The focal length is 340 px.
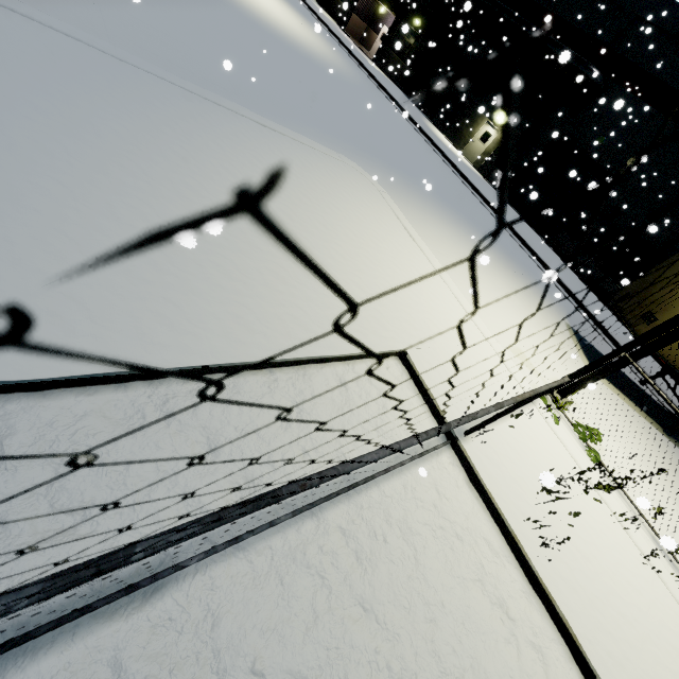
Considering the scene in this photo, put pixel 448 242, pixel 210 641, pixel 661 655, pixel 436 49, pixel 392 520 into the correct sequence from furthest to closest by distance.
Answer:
pixel 436 49 → pixel 448 242 → pixel 661 655 → pixel 392 520 → pixel 210 641

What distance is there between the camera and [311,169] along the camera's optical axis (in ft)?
20.6

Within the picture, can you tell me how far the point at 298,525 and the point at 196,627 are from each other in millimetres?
797

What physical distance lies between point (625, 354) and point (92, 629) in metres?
7.30

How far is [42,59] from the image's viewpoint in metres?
3.75

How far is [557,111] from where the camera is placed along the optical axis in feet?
68.6

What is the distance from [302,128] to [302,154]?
246cm

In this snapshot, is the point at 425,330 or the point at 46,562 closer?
the point at 46,562

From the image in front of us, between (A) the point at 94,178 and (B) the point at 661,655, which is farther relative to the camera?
(B) the point at 661,655

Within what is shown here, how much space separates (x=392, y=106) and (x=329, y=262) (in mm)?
20881

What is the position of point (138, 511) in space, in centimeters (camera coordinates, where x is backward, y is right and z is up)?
(-196, -116, -100)

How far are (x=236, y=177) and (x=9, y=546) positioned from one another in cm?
432

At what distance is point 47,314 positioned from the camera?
219 centimetres

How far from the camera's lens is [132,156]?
11.8 feet

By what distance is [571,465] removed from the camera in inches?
198

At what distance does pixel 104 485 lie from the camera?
1.95 meters

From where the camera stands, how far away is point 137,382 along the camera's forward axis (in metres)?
2.39

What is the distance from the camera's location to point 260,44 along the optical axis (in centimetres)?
1119

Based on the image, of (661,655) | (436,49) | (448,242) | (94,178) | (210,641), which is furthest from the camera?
(436,49)

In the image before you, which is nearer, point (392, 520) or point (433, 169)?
point (392, 520)

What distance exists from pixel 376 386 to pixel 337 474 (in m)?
2.69

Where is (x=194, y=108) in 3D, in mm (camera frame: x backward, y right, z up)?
(-5082, -2168, 3454)

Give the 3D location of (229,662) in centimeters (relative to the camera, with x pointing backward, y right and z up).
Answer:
(-180, -58, -171)
